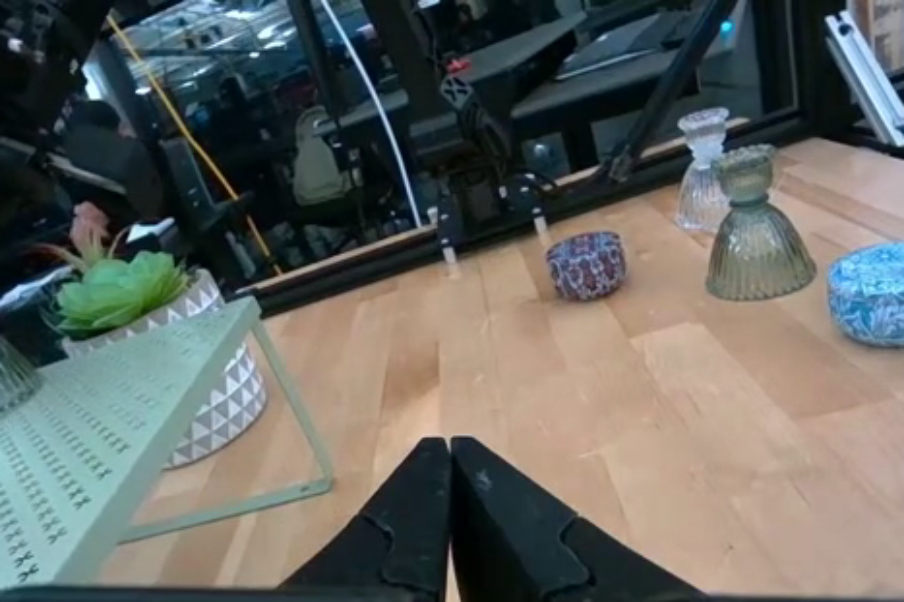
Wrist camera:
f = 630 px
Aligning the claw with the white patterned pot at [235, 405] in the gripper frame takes 139 millimetres to the left and 167 millimetres down.
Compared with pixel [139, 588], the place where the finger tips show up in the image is higher.
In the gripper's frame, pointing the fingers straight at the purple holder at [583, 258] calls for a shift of 150 millimetres to the right and 44 millimetres down.
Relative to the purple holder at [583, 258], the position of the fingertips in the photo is lower.
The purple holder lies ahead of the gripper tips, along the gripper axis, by 410 millimetres.
